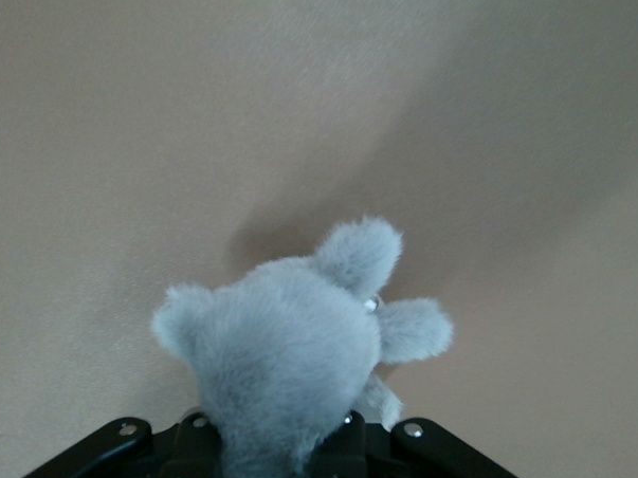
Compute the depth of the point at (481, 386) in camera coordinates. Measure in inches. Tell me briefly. Relative to the camera, the point at (481, 386) sits at a depth of 7.7 in.
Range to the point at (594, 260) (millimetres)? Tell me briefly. The camera sees the point at (594, 260) at a depth of 185 mm.
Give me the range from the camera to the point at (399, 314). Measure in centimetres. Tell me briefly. Relative to the camera, the point at (399, 314) sits at a depth of 13.4 cm.
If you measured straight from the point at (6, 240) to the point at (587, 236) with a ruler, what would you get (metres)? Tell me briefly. The distance separating the point at (6, 240) and the point at (587, 236) is roughly 0.254 m.
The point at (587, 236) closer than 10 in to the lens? yep
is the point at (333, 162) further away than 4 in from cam yep
